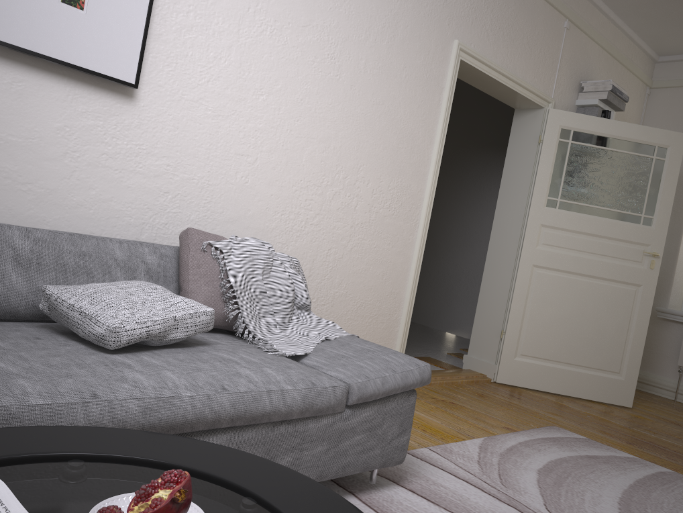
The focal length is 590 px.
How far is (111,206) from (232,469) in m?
1.70

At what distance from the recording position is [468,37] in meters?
3.86

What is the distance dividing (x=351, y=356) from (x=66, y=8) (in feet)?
5.47

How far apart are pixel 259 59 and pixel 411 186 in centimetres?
128

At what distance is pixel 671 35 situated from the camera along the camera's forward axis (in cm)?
518

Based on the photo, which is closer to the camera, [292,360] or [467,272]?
[292,360]

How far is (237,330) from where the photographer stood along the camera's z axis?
2.28m

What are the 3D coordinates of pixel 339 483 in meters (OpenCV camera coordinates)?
(-0.01, 0.84, 2.19)

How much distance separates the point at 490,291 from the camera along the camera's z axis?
4.74 meters

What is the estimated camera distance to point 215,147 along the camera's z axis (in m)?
2.79

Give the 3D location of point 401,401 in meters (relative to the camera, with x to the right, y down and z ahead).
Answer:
(0.22, 0.53, 2.15)

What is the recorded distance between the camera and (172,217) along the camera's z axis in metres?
2.70

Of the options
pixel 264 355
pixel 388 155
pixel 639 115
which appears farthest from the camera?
pixel 639 115

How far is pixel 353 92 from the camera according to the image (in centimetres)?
329

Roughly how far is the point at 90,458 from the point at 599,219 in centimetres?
425

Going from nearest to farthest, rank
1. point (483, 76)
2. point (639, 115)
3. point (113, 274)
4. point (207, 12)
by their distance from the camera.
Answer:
1. point (113, 274)
2. point (207, 12)
3. point (483, 76)
4. point (639, 115)

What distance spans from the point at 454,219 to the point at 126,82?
5449 millimetres

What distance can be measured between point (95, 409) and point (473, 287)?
6.03 meters

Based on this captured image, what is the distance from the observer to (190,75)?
8.73ft

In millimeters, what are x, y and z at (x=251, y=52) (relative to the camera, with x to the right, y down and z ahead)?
(-425, -970, 2842)

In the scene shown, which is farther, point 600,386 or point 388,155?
point 600,386

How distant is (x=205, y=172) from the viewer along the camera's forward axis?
278 centimetres

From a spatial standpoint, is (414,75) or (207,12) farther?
(414,75)
